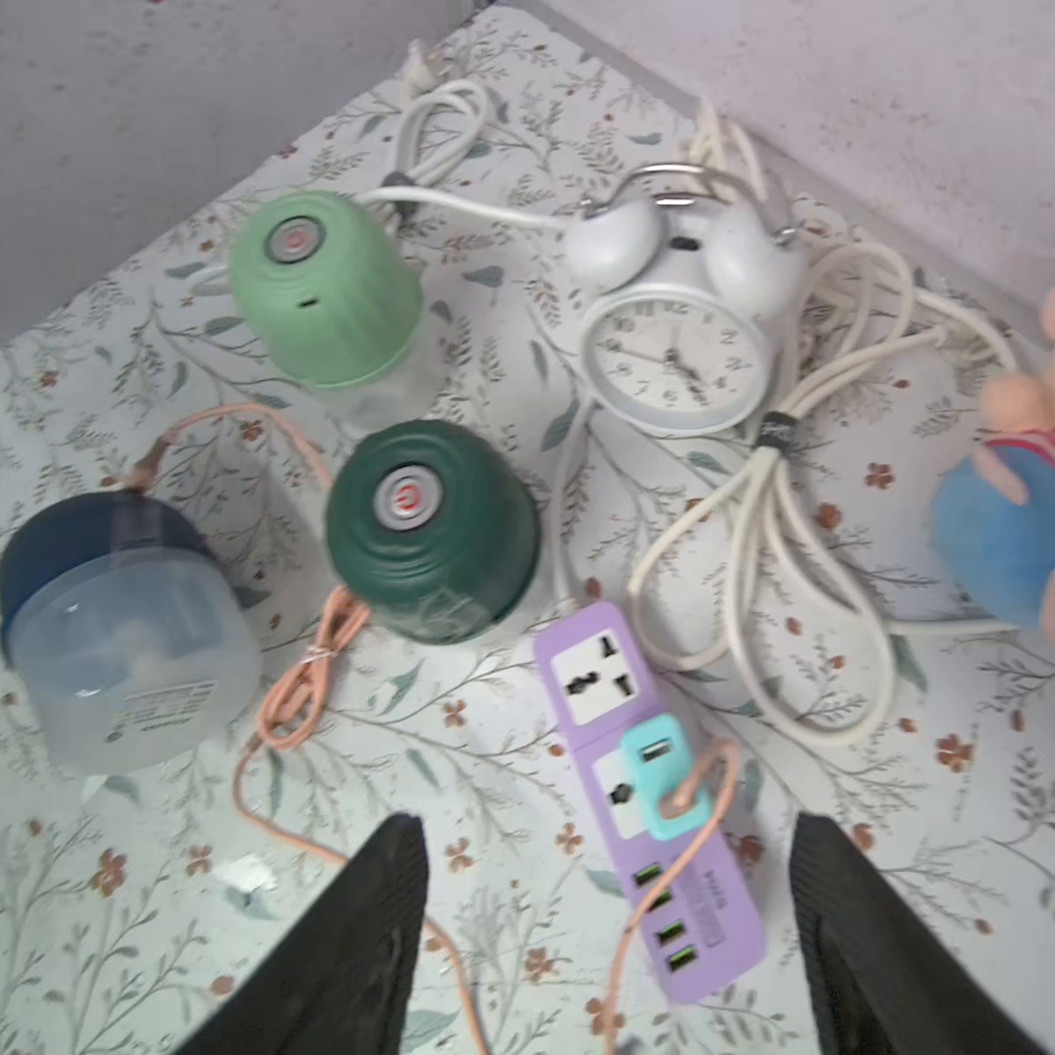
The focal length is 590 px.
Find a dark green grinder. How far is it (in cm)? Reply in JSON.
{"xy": [431, 518], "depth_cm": 23.3}
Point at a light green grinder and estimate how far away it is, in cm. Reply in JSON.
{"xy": [325, 283], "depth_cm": 28.5}
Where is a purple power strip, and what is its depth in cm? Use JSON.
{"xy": [589, 657], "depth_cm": 29.0}
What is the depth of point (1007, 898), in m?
0.270
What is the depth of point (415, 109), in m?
0.469
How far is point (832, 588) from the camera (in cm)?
32.3
